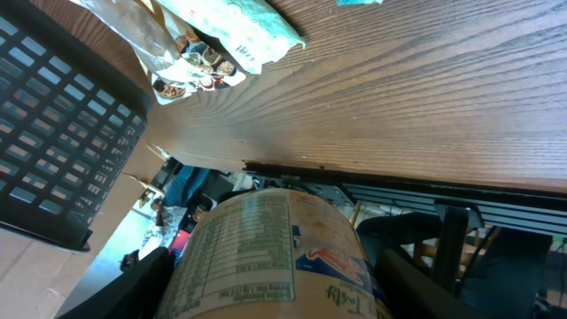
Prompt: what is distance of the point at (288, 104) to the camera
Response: Roughly 34.2 cm

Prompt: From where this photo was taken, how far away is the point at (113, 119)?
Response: Roughly 48.2 cm

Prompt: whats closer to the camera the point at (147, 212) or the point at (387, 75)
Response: The point at (387, 75)

